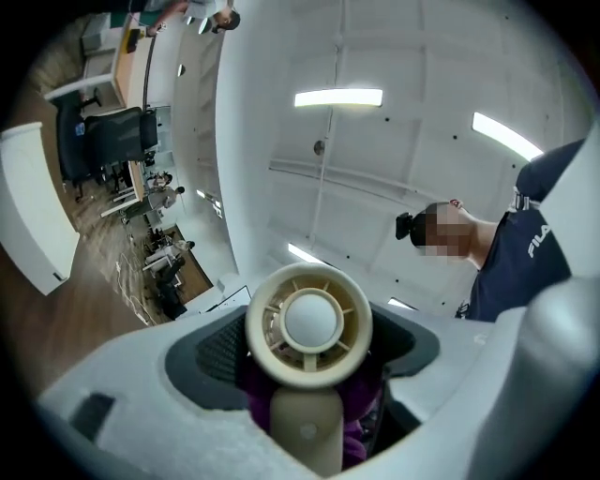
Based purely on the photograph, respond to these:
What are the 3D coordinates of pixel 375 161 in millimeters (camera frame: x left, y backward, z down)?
(-1146, -2029, -1240)

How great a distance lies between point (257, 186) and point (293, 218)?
3.786 ft

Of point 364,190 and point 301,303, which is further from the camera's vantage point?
point 364,190

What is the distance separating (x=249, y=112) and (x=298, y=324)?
3370 millimetres

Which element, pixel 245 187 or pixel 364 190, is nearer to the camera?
pixel 364 190

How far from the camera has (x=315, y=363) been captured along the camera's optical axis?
0.073m

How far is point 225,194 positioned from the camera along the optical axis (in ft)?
8.270

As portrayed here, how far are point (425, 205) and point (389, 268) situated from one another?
1.307 meters

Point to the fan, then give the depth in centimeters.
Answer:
[309, 323], 8.2 centimeters

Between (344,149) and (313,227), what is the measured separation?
5.426ft

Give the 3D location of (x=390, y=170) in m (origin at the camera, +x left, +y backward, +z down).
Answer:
(-1.354, -1.942, -1.071)

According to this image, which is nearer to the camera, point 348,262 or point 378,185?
point 378,185

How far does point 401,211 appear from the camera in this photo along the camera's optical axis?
78.47 inches

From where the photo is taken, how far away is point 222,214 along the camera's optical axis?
9.075 feet

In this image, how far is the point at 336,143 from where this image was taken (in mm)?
2261

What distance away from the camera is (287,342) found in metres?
0.076

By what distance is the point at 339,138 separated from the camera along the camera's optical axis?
2.188 metres

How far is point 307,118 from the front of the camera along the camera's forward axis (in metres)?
2.303
